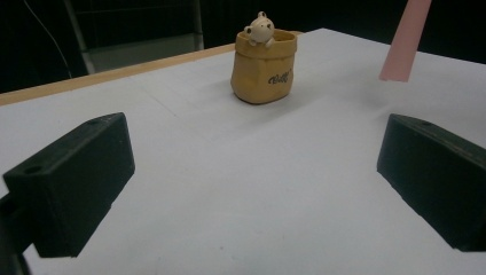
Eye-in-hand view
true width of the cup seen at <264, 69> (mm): 76
